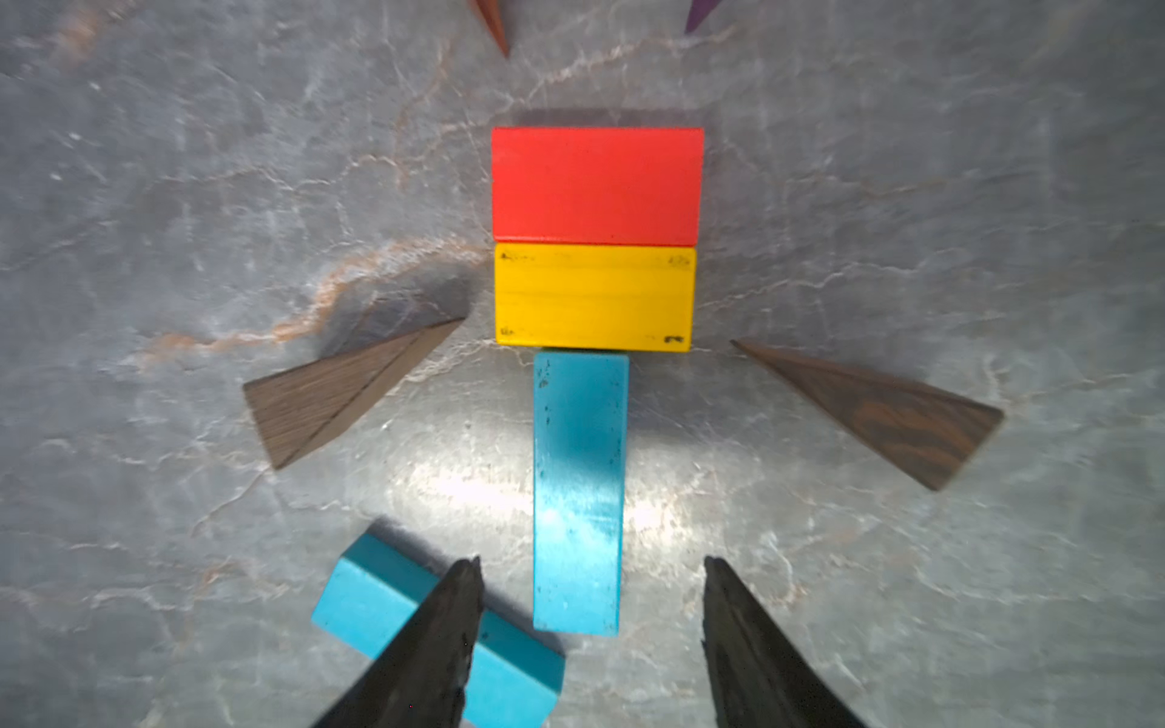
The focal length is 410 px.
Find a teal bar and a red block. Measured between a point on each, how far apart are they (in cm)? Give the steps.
Teal bar: pixel (580, 383), depth ≈ 12.4 cm
Red block: pixel (584, 185), depth ≈ 11.8 cm
Difference in the image plane ≈ 5.3 cm
Depth difference = 12.4 - 11.8 = 0.6 cm
Distance = √(difference in the image plane² + depth difference²) = √(5.3² + 0.6²) = 5.3 cm
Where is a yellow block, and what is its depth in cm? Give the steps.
Location: (576, 296)
Edge pixels: (495, 293), (693, 300)
Size in the image = √((693 - 495)² + (300 - 293)²) = 198 px
Actual size ≈ 5.9 cm
Depth = focal length × actual size / size in the image = 410 × 5.9 / 198 = 12.2 cm
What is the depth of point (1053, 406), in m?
0.132
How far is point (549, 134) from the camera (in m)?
0.116
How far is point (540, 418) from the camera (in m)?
0.127
